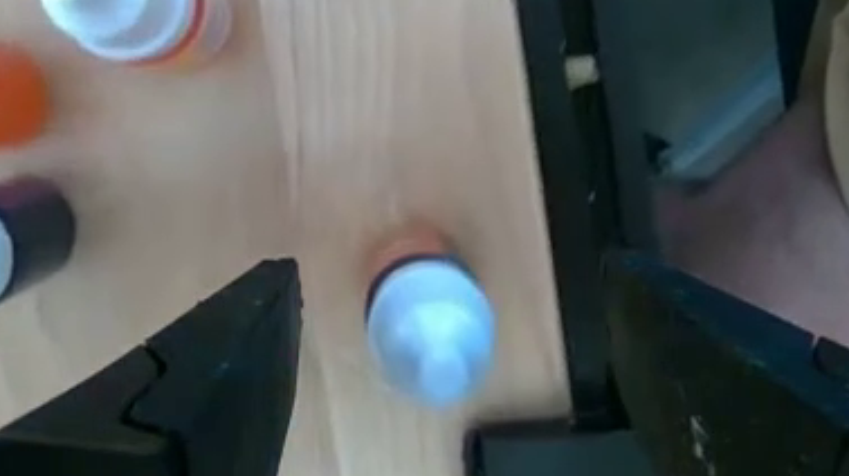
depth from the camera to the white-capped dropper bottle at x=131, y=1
approx. 8.5 cm

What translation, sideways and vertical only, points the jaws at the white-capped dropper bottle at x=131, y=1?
3.9 cm to the left / 4.2 cm up

